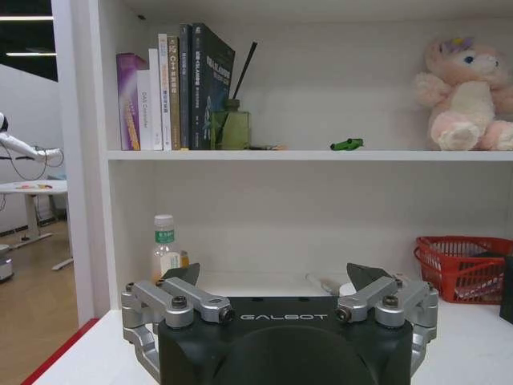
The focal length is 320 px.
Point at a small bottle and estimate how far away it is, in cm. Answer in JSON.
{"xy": [166, 250], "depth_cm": 68.8}
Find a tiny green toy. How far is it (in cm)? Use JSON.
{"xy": [351, 143], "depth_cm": 73.4}
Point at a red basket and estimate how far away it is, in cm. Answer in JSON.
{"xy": [466, 278], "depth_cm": 70.3}
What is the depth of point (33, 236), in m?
3.85
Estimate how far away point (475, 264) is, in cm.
68.8
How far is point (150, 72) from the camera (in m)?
0.67
